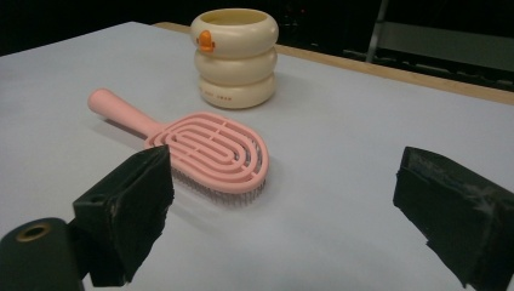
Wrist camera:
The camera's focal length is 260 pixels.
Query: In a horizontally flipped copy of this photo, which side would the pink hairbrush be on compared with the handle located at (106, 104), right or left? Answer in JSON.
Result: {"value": "left"}
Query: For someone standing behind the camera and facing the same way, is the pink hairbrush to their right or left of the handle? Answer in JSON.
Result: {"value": "right"}
